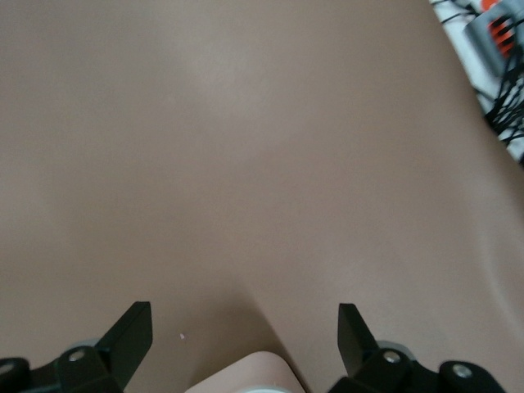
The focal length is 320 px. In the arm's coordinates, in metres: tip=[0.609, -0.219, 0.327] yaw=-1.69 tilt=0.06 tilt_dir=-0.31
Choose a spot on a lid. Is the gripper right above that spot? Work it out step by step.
Lid: at (246, 376)
Where the gripper would land: (256, 234)
Gap right in the picture ≈ -0.014 m
Gap up in the picture ≈ -0.168 m
Picture right, in the arm's axes = (cos(yaw), sin(yaw)) = (cos(-1.69), sin(-1.69)) = (-0.119, -0.993)
Picture up, in the arm's axes = (-sin(yaw), cos(yaw)) = (0.993, -0.119)
Move = gap right × picture right + gap up × picture up = -0.014 × (-0.119, -0.993) + (-0.168) × (0.993, -0.119) = (-0.165, 0.034) m
New position = tip + move = (0.609, -0.219) + (-0.165, 0.034) = (0.444, -0.185) m
Distance to move = √((-0.165)² + 0.034²) = 0.168 m
Lined up (within 0.02 m)? 0.168 ≥ 0.02, so no
